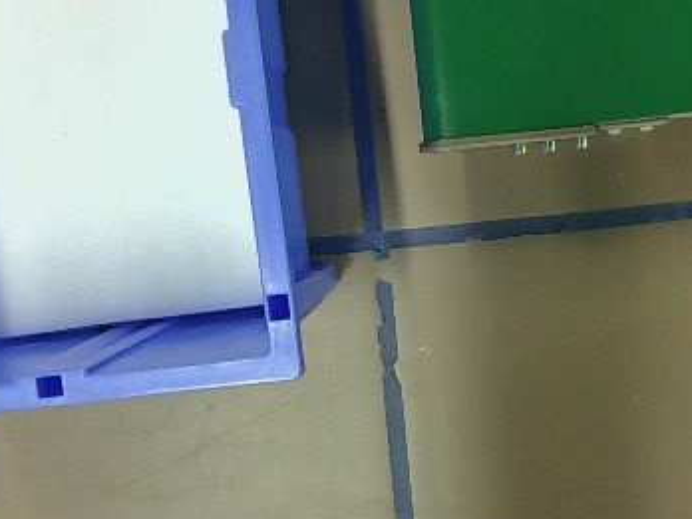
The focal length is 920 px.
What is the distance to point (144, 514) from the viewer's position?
53.7cm

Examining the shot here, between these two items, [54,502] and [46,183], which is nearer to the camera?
[46,183]

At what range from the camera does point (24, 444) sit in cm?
54.1

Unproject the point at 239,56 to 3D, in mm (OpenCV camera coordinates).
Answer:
(-42, -81, 373)

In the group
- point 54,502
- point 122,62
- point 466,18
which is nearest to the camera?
point 466,18

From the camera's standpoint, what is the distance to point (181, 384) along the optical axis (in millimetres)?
376

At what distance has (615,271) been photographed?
0.49 meters

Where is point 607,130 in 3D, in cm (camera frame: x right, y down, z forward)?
(12.3, -6.1, 42.3)

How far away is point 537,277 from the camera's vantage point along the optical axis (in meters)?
0.50

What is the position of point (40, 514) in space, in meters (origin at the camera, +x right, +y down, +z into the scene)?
(-0.174, 0.146, 0.544)

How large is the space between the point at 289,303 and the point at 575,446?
0.715 feet

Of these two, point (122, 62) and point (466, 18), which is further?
point (122, 62)

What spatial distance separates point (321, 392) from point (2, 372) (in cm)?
17.2

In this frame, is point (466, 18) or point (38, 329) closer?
point (466, 18)

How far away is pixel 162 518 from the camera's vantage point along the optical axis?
0.54 meters

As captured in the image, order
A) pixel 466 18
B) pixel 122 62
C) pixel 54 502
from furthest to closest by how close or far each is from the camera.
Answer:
pixel 54 502 → pixel 122 62 → pixel 466 18

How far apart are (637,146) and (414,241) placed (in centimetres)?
13.2

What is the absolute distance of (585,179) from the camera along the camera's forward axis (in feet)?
1.61

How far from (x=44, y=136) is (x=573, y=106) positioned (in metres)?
0.27

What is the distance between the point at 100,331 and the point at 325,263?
12.3 centimetres

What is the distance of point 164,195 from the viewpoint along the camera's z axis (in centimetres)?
48.1

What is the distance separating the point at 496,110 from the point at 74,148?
0.22 m

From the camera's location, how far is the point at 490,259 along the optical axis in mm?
501
